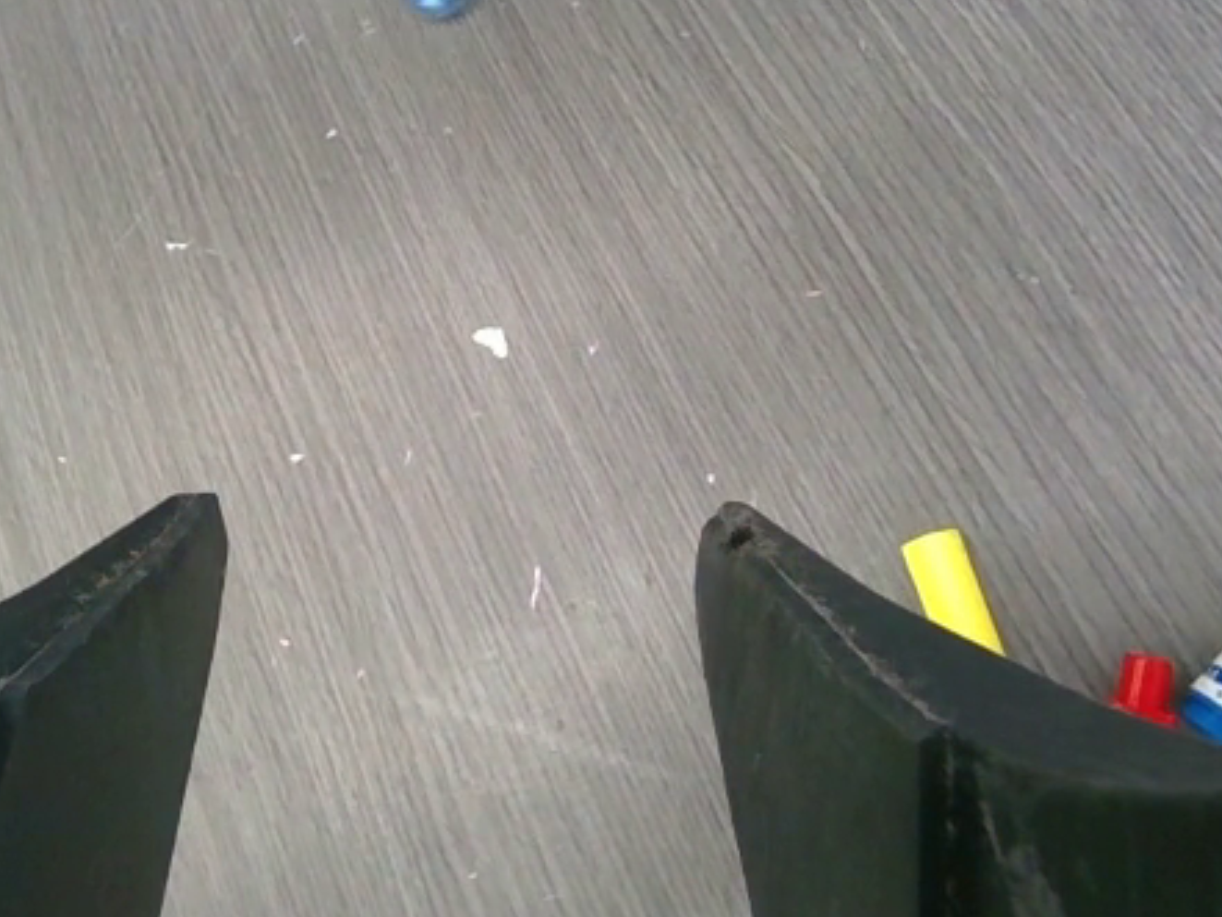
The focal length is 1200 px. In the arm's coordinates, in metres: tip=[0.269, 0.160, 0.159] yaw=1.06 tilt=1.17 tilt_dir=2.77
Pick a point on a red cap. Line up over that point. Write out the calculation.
Red cap: at (1145, 680)
Spot straight below the gripper: (641, 619)
Offset right in the image ≈ 0.105 m
Offset up in the image ≈ -0.015 m
Image right, in the arm's axes = (cos(yaw), sin(yaw)) = (cos(1.06), sin(1.06)) = (0.489, 0.872)
Image up, in the arm's axes = (-sin(yaw), cos(yaw)) = (-0.872, 0.489)
Move = offset right × image right + offset up × image up = 0.105 × (0.489, 0.872) + (-0.015) × (-0.872, 0.489) = (0.064, 0.084) m
Goal = tip + move = (0.269, 0.160) + (0.064, 0.084) = (0.333, 0.244) m
Distance to move = √(0.064² + 0.084²) = 0.106 m
Lined up before moving (within 0.02 m)? 0.106 ≥ 0.02, so no
